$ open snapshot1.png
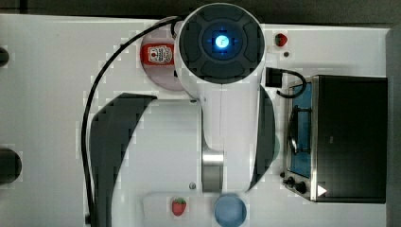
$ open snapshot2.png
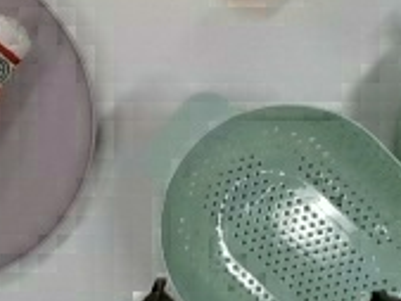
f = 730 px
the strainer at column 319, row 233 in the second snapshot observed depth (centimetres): 54.6
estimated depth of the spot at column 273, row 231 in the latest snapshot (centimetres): 54.5
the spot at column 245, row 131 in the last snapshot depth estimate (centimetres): 53.3
